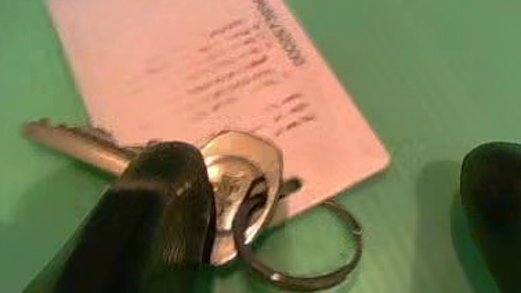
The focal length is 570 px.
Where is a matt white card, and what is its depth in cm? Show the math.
Pixel: (187, 47)
Endpoints: (124, 143), (298, 23)
Span in the image = √((298 - 124)² + (143 - 23)²) = 211 px
Real span ≈ 4.7 cm
Distance from the camera = focal length × real span / span in the image = 570 × 4.7 / 211 = 12.7 cm
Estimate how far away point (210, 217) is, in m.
0.101
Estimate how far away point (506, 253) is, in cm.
8.8
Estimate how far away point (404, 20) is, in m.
0.134
